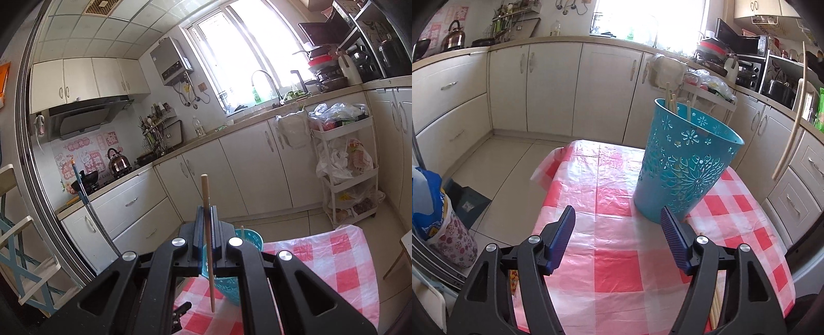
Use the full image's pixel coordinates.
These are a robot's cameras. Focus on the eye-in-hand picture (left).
The point at (238,68) sits 137.7 cm from the camera.
The point at (287,202) sits 106.1 cm from the camera.
From the viewpoint of this photo, the point at (83,212) is 85.0 cm away.
From where the picture was taken, the point at (172,163) is about 140.5 cm away.
The photo places the point at (251,146) at a depth of 103.2 cm.
From the point at (264,43) to the point at (287,202) it is 154.9 cm.
The depth of the point at (264,43) is 113.4 cm.
Seen from the camera, the point at (207,62) lies at a depth of 147.7 cm.
